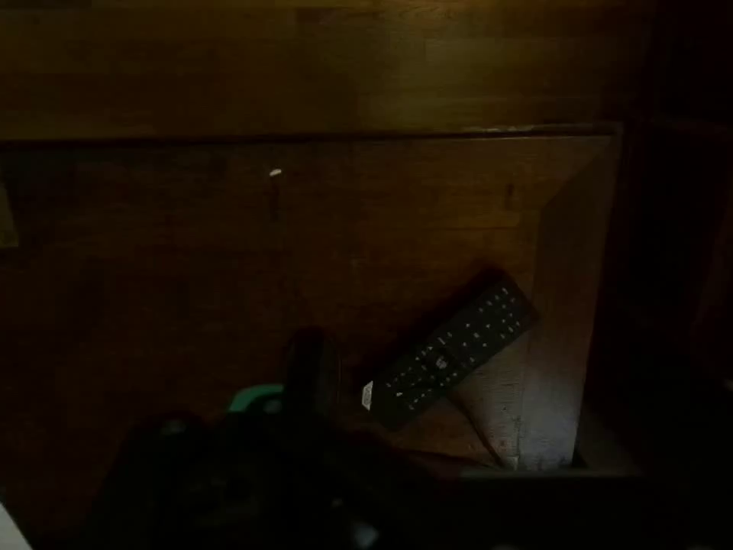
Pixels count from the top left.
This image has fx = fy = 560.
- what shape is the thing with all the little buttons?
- a long, thin rectangle
- Find the distance between pixel (150,384) and the camera. Use a full sentence.
- From where the picture was taken, pixel (150,384) is about 18.2 in away.
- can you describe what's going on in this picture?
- it's a very dimly lit view looking down at a brown wooden surface with a black remote lying at an angle on it. dark shapes, probably part of the gripper, fill much of the bottom, with a bit of green showing beside them. the right side is almost completely black.
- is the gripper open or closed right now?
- too dark to tell
- I'd like to know the distance between pixel (198,181) and the black remote at (456,347). Use a full sentence.
- The direct distance between pixel (198,181) and the black remote at (456,347) works out to 9.4 in.
- How far away from the viewer does pixel (28,383) sit? Use a full sentence.
- The photo places pixel (28,383) at a depth of 17.7 in.
- Is the black remote at (456,347) nearer to the point the photo was taken from than pixel (212,78)?
- no
